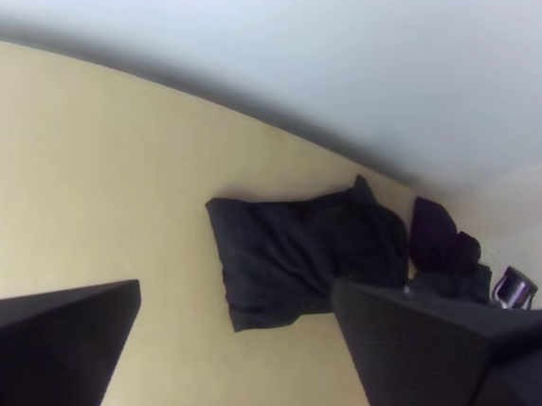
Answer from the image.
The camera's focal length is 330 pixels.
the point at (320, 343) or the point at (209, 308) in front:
The point at (209, 308).
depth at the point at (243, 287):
37.3 centimetres.
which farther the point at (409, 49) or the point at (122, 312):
The point at (409, 49).
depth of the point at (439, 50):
45.9 centimetres.
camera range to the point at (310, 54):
49.2 centimetres.
